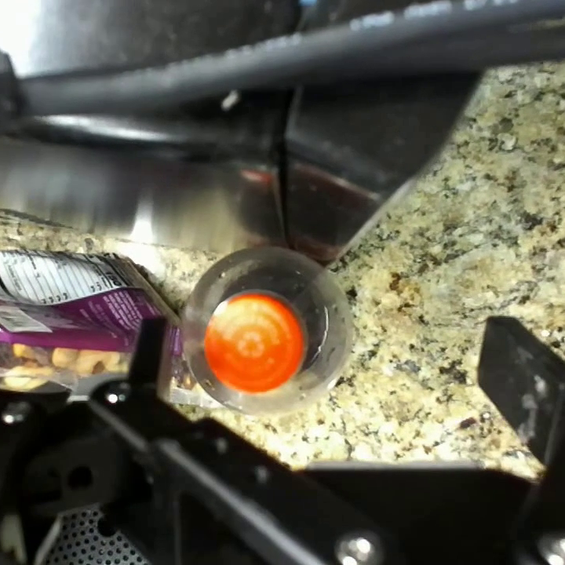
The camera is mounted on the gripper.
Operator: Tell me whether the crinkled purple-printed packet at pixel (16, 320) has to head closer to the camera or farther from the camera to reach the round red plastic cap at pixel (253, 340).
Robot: Closer.
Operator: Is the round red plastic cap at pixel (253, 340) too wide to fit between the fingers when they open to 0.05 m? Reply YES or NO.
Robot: NO.
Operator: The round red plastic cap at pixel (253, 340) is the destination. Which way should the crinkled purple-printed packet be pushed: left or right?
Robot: Right.
